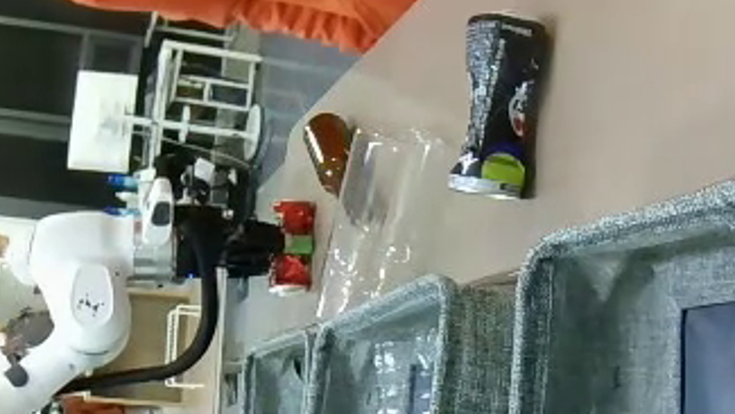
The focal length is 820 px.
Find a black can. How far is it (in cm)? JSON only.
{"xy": [509, 46], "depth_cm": 54.2}
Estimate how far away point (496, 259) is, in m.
0.608
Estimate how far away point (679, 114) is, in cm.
42.2
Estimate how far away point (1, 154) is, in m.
5.446
